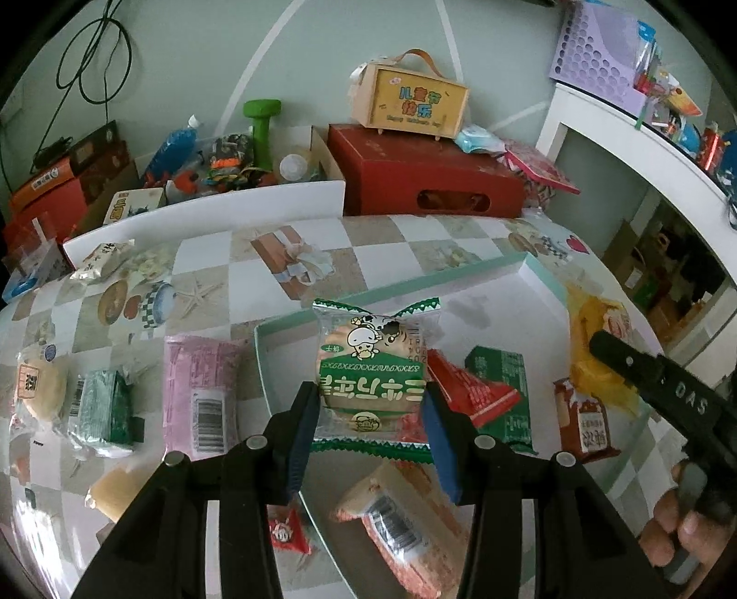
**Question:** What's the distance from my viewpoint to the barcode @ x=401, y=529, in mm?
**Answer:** 106 mm

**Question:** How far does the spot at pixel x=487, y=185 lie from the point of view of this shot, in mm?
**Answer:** 425 mm

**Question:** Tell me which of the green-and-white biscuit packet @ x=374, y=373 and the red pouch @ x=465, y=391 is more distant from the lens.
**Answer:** the red pouch

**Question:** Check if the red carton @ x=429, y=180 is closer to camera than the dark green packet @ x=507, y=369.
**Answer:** no

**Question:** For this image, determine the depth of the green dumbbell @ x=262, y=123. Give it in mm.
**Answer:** 415 mm

